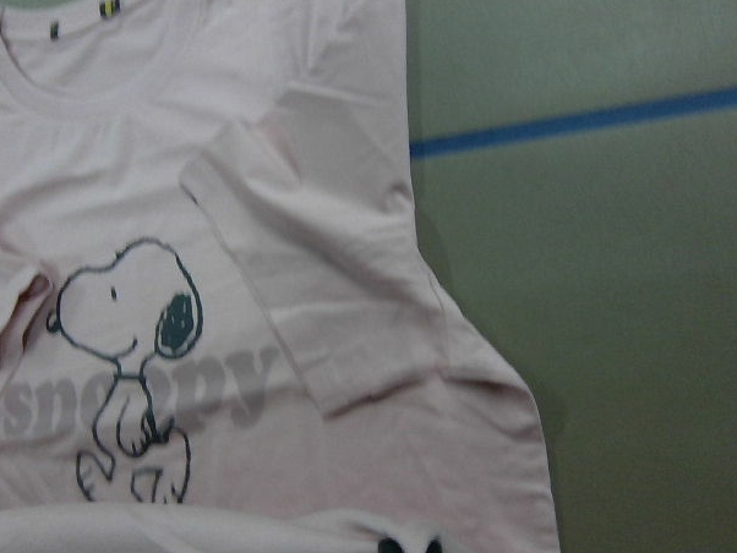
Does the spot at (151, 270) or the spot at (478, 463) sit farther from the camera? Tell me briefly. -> The spot at (151, 270), it's more distant.
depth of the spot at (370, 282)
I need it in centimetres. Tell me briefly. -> The camera is 31.6 cm from the spot at (370, 282).
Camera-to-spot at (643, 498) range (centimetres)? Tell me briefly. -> It's about 26.9 cm away.
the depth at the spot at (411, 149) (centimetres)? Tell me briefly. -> The depth is 31.5 cm.
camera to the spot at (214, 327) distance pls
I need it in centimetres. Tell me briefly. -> About 34.2 cm from the camera.
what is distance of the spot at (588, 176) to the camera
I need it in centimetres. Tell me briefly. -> 28.7 cm from the camera.
